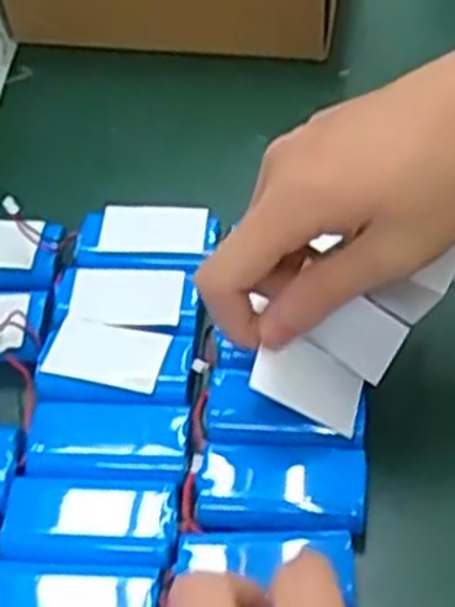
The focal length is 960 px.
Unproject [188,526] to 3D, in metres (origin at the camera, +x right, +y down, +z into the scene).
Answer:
(-0.015, 0.087, 0.372)

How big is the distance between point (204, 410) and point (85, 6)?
280mm

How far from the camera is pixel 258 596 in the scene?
265 mm

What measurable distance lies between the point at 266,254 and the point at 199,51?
265 mm

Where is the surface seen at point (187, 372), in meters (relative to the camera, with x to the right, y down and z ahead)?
(-0.017, 0.030, 0.416)

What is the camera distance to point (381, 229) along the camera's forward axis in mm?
350

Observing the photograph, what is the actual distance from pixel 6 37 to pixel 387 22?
241mm

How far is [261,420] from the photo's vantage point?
400 mm

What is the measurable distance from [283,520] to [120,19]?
332 millimetres

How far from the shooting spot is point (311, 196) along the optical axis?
0.346 metres

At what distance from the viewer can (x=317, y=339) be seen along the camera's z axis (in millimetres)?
390

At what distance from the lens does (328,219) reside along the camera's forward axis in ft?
1.143

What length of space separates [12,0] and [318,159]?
304 millimetres

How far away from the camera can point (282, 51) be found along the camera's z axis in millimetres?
573

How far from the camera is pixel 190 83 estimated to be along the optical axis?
57.3cm

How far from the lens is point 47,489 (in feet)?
1.270

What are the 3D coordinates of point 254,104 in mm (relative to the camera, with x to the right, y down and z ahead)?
(16, -115, 562)
